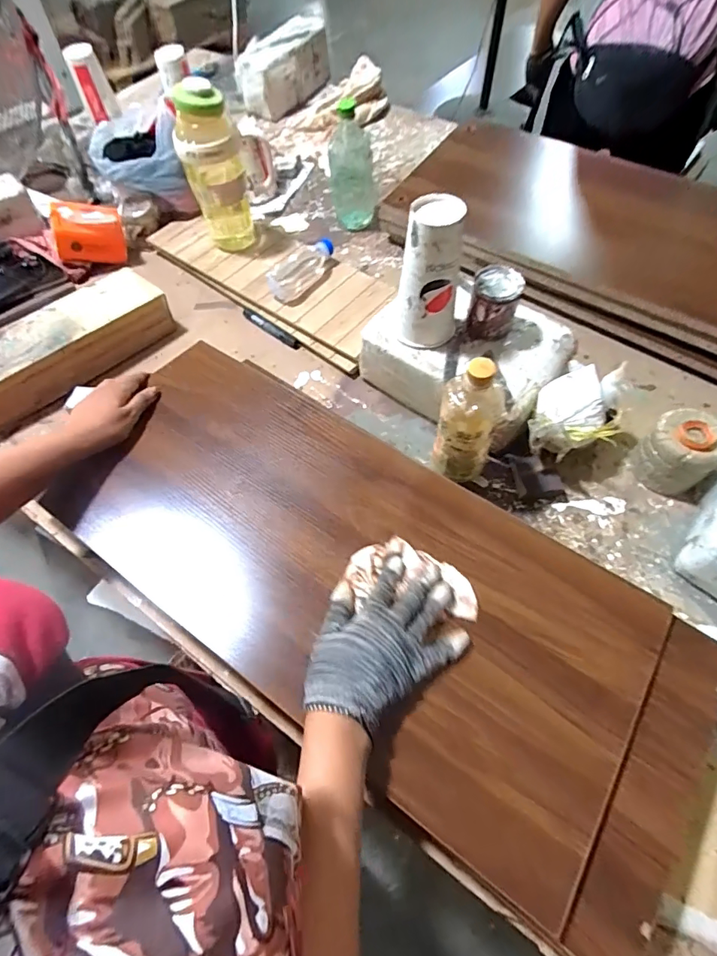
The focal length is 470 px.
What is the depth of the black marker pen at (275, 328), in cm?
81.8
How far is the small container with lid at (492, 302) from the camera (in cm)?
63.4
